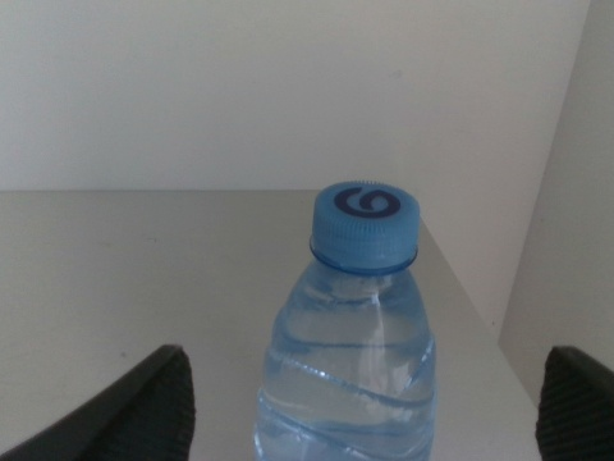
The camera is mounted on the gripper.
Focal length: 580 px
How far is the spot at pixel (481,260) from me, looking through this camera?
0.613 metres
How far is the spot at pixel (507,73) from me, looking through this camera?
0.513 metres
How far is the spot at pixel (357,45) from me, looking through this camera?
0.490 metres
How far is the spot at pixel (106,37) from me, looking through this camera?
0.471 metres
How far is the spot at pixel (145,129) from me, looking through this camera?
0.520 metres
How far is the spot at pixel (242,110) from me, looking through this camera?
0.515 metres
